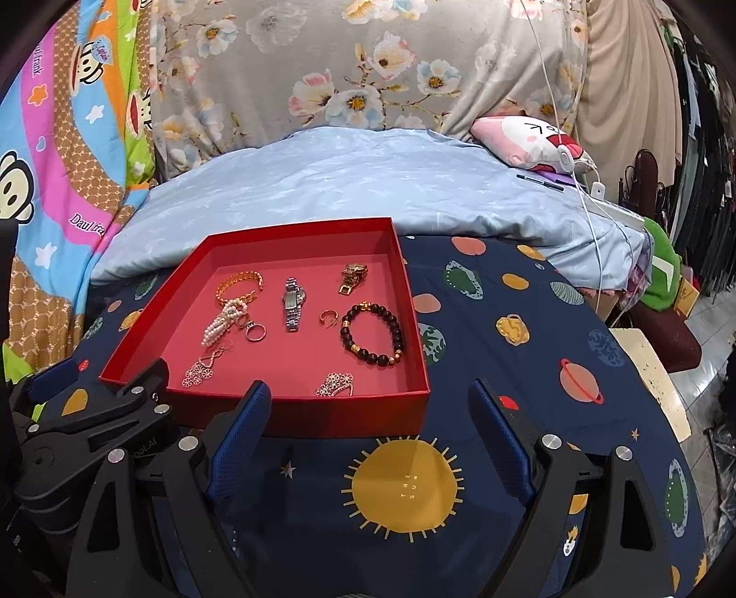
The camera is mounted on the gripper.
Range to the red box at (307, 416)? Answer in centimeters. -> Approximately 14.8 cm.
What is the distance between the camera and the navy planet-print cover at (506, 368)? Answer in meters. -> Approximately 0.206 m.
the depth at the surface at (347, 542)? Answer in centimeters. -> Approximately 11.8 cm.
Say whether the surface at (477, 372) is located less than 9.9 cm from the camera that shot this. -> No.
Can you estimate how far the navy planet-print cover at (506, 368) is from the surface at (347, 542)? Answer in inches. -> Approximately 6.7 in.
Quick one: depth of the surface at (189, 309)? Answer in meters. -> Approximately 0.280 m.
